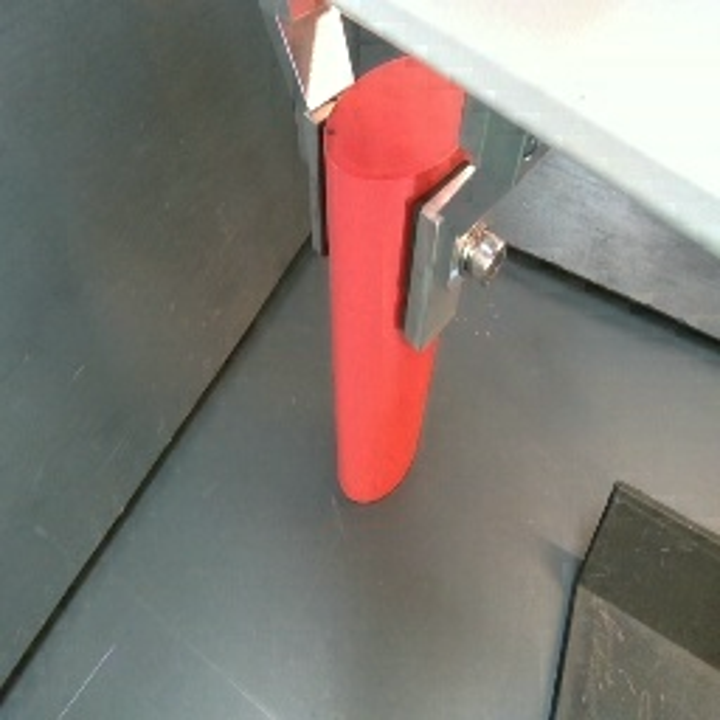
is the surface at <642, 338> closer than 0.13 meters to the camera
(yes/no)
No
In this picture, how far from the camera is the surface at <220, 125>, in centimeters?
About 26.7 centimeters
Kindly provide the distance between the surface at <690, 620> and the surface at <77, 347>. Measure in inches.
About 11.6 inches
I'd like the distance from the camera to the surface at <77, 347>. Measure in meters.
About 0.211 meters
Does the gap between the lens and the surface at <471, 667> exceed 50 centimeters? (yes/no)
No
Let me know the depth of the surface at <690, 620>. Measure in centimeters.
About 18.9 centimeters
